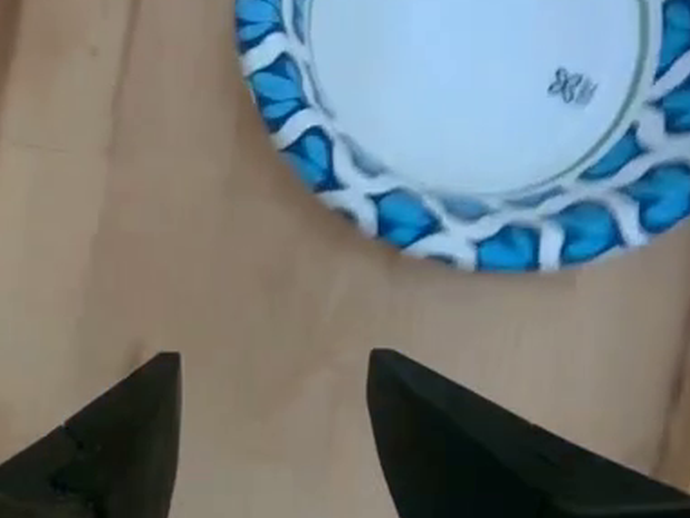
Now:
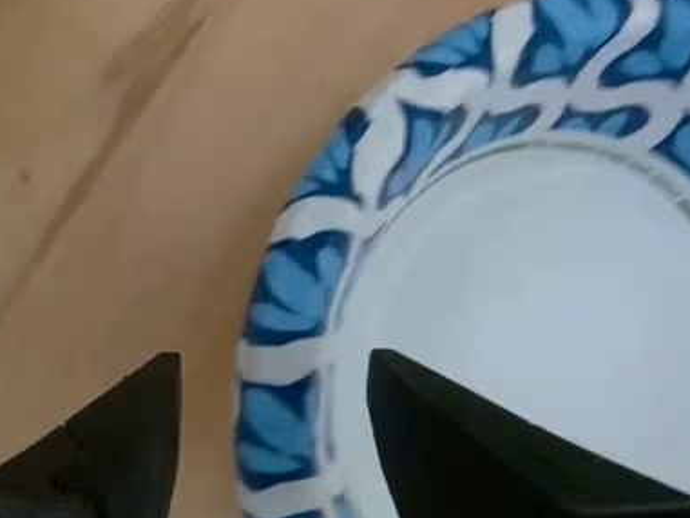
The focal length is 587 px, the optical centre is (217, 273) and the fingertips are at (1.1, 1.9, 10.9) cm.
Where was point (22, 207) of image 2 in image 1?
[100, 69]
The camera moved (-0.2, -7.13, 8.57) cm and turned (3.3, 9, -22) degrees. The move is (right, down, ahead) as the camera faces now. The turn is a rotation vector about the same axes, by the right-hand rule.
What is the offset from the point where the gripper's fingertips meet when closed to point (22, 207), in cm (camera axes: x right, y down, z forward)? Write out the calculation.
Same point in image 1: (100, 69)
Lens distortion: small
Without the rotation = (100, 69) rotated by (-3.3, -9, 22) degrees = (88, 53)
Disparity in y = 53 - 207 = -154 px
Pixels from centre = 53 - 273 = -220 px
Depth = (focal length × move down - pixels from centre × move ahead) / disparity = (587 × (-7.13) - (-220) × 8.57) / (-154) = (-4185.31 - (-1885.4)) / (-154) = -2299.91 / (-154) = 14.9 cm
Right of the camera = (x - centre x) × depth / focal length = (22 - 217) × 14.9 / 587 = -4.9 cm
Down from the camera = (y - centre y) × depth / focal length = (207 - 273) × 14.9 / 587 = -1.7 cm
Offset = (right, down, depth) - fingertips = (-4.9, -1.7, 14.9) - (1.1, 1.9, 10.9) = (-6.0, -3.6, 4.0) cm
Is that point where the fingertips would close? no
